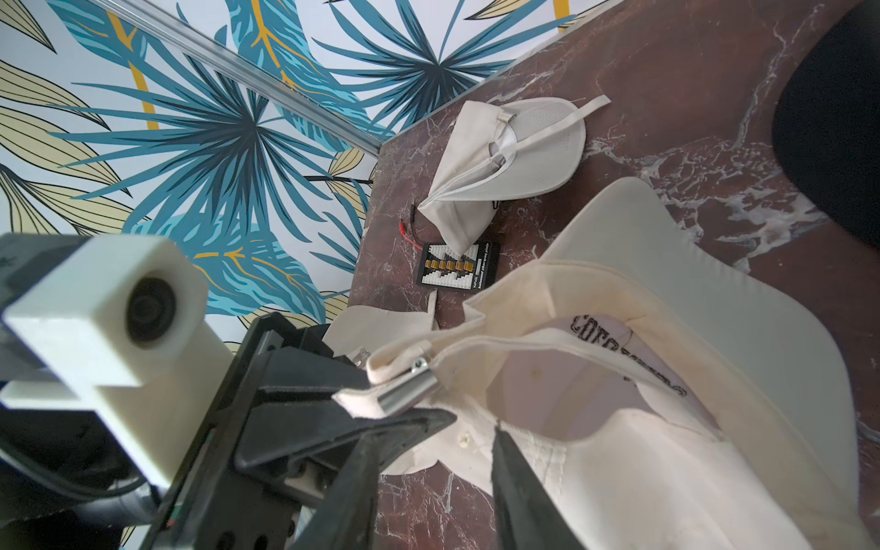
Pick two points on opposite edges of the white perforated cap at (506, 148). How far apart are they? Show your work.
True span: about 21.8 cm
Endpoints: (419, 209), (572, 103)
Span in the image = sqrt((572 - 419)^2 + (209 - 103)^2) = 186 px
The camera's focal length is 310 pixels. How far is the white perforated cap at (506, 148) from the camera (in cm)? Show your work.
Distance = focal length * true span / span in the image = 310 * 21.8 / 186 = 36.3 cm
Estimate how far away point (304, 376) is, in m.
0.13
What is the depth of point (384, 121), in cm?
72.0
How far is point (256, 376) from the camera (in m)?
0.13
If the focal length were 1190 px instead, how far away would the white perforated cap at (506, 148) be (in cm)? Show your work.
Distance = focal length * true span / span in the image = 1190 * 21.8 / 186 = 139.5 cm
